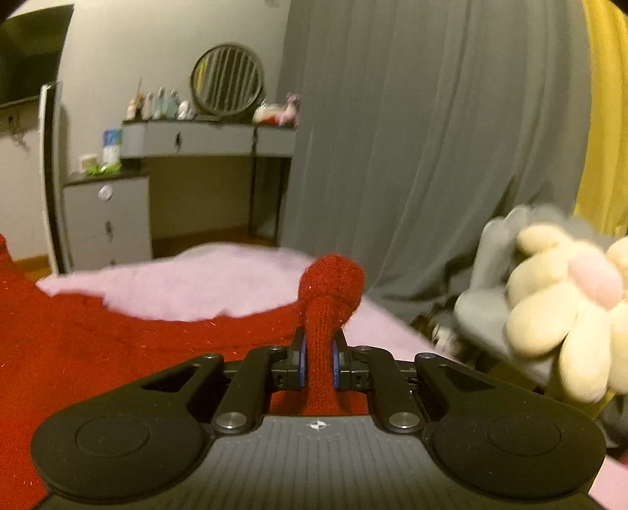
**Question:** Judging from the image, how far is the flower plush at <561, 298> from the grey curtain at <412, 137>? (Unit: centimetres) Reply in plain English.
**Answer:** Estimated: 73.3 cm.

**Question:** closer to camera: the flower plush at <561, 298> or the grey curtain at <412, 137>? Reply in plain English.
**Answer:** The flower plush is the nearer one.

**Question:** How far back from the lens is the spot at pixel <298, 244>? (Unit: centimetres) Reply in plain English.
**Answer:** Somewhere near 153.3 cm.

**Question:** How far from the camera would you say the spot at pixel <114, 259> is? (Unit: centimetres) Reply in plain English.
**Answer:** 107.1 cm.

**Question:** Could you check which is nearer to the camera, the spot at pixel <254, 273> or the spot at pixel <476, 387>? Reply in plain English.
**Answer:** Looks like the spot at pixel <476, 387>.

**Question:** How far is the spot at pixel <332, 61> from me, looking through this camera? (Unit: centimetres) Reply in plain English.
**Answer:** I'd estimate 112.1 cm.

